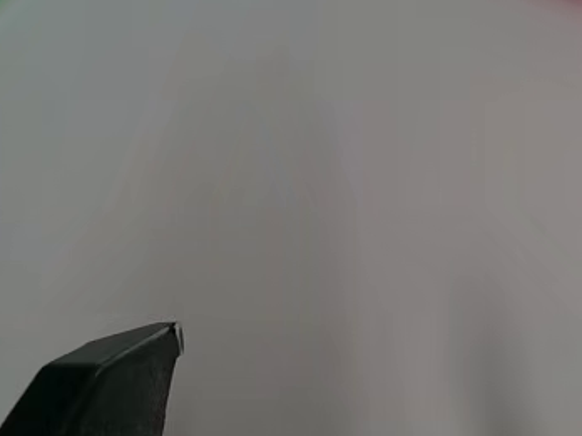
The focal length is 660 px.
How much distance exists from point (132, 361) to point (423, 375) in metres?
0.087

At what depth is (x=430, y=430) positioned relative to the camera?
0.143 meters

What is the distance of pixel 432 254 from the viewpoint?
172mm

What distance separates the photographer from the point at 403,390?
0.492 feet

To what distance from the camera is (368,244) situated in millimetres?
176

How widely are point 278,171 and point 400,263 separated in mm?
47

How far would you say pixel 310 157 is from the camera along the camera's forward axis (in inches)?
7.77

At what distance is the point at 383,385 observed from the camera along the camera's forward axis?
0.497ft

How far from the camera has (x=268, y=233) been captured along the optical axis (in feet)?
0.600

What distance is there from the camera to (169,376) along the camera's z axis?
0.102 metres

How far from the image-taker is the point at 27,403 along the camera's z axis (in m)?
0.070

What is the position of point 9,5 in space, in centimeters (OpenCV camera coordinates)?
(-10.3, -7.8, 26.4)

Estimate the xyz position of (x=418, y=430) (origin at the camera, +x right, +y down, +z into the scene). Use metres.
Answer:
(0.029, 0.048, 0.144)

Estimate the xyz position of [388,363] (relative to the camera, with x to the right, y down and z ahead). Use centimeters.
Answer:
(2.3, 3.5, 15.5)
